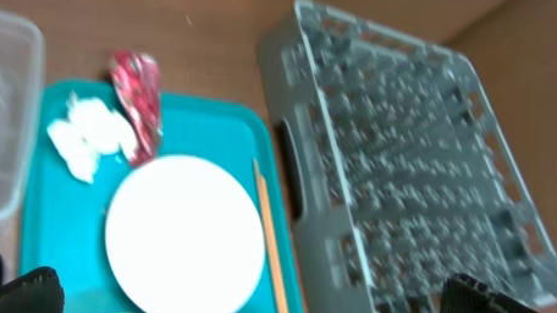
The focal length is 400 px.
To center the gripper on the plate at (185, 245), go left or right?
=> left
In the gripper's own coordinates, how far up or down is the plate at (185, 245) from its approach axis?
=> down 22.5 cm
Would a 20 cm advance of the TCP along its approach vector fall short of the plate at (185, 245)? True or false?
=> true
